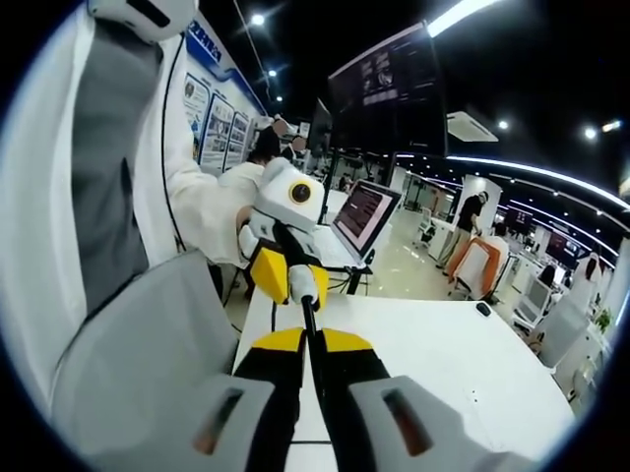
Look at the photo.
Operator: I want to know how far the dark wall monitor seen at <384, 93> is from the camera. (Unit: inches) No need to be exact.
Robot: I'd say 19 inches.
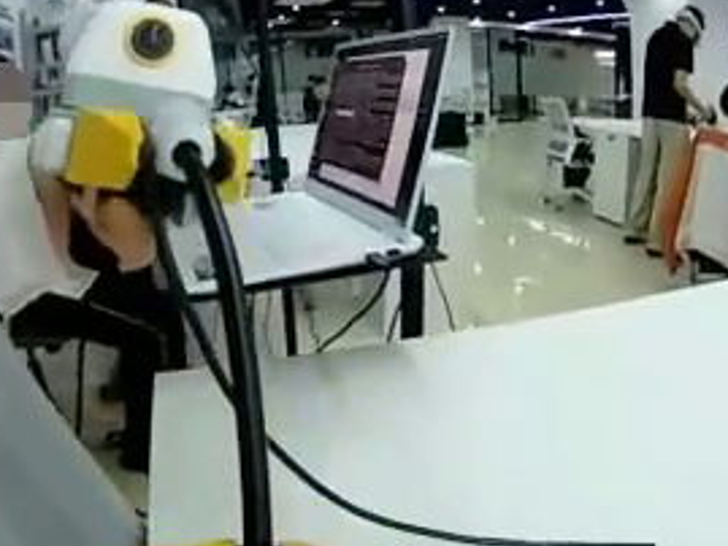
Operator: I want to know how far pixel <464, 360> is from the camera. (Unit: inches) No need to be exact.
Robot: I'd say 27 inches.
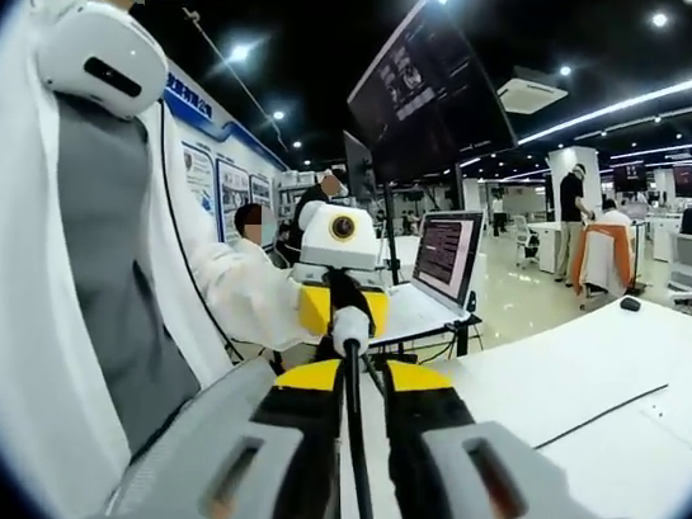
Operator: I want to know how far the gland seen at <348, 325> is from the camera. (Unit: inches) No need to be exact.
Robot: I'd say 6 inches.
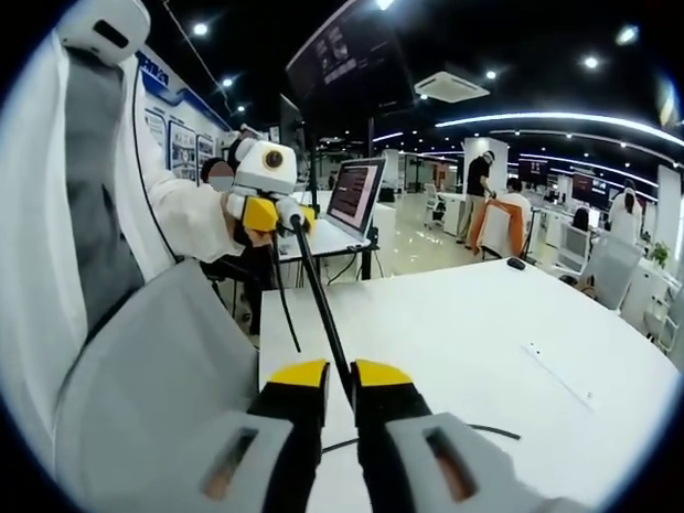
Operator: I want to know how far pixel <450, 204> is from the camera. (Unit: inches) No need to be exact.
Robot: I'd say 152 inches.
